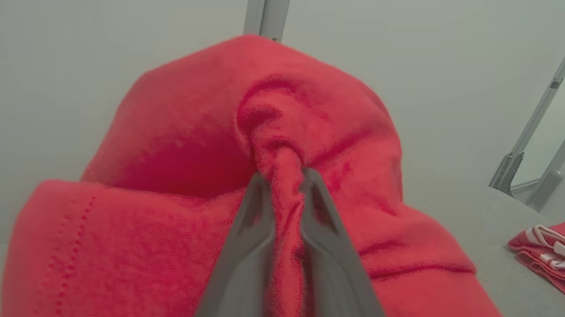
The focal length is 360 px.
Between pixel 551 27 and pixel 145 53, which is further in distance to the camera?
pixel 551 27

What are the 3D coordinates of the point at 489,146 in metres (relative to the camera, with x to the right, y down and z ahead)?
(0.657, -0.038, 1.141)

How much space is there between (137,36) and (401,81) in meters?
0.56

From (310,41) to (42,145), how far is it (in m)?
0.45

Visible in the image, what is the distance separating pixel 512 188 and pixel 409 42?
2.821 ft

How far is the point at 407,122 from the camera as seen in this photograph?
0.89 meters

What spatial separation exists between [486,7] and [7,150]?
959 mm

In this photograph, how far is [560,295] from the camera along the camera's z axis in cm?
38.9

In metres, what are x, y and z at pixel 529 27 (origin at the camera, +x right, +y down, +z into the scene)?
(0.648, -0.345, 0.924)

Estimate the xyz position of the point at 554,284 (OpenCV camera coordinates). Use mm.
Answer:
(309, 144, 403)

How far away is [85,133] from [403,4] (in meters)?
0.61

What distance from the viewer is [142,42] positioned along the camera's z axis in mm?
518

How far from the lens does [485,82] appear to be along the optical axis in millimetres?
958

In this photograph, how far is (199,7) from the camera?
0.53 m

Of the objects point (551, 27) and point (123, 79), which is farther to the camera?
point (551, 27)

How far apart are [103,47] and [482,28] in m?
0.81

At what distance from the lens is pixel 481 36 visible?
855mm

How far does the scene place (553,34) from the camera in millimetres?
988

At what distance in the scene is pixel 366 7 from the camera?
67.0cm

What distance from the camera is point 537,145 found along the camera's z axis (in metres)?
1.20
